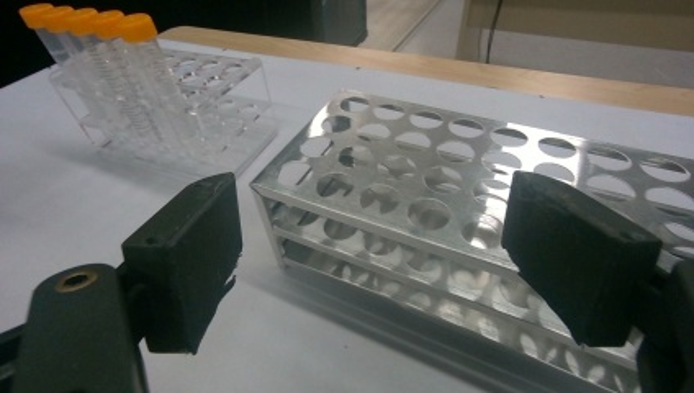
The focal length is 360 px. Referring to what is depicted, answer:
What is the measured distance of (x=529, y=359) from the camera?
16.6cm

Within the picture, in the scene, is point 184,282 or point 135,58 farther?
point 135,58

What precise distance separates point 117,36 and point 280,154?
0.146 meters

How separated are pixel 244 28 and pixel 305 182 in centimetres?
133.7

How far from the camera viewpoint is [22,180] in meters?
0.307

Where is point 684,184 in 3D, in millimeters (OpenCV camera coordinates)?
(152, -5, 159)

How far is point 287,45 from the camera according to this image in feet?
1.759

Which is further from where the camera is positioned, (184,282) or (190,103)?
(190,103)

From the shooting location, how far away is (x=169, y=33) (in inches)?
23.32

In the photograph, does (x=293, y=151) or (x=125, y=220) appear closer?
(x=293, y=151)

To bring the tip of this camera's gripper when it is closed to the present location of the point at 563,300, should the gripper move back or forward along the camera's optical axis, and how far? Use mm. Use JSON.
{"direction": "back", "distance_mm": 33}

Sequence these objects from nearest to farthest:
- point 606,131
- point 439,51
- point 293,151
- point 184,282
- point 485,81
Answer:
point 184,282 < point 293,151 < point 606,131 < point 485,81 < point 439,51

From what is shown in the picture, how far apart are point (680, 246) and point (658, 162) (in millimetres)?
59

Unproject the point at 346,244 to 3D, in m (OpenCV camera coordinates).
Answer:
(0.000, 0.025, 0.182)

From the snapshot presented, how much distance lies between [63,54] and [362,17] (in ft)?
6.208

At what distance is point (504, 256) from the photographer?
13.7cm

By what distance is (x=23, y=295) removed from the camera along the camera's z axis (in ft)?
0.733

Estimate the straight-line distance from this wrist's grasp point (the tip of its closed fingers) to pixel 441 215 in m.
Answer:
0.054

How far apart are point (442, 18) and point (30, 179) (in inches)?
103.26

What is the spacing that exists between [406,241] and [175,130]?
211mm

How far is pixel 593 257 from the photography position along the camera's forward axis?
0.234ft

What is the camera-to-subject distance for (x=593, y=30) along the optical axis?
123.0 cm

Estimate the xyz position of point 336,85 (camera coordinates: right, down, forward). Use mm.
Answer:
(-11, -123, 396)

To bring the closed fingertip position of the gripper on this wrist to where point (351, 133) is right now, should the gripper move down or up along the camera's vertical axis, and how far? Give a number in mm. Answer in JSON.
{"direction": "up", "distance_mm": 42}

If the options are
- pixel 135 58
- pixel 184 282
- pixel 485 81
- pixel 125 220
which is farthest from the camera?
pixel 485 81

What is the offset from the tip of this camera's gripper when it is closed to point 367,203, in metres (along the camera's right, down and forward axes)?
(0.001, -0.003, 0.053)

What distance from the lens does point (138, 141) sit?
0.302m
